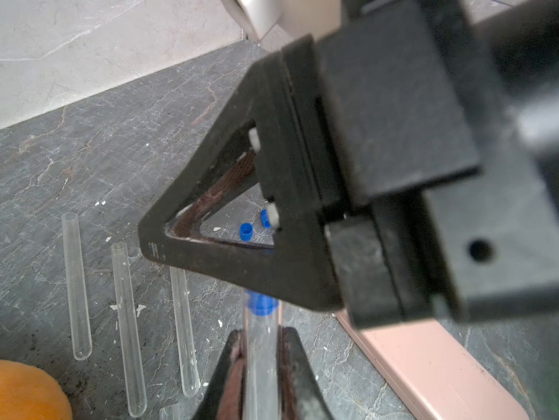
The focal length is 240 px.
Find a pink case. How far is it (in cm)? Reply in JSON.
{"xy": [453, 396], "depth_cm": 20.2}
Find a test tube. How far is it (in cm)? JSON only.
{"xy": [137, 398], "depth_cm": 20.4}
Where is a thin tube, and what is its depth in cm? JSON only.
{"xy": [182, 347], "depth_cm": 22.6}
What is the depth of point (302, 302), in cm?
6.7
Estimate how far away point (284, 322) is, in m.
0.249
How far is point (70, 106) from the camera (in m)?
0.404
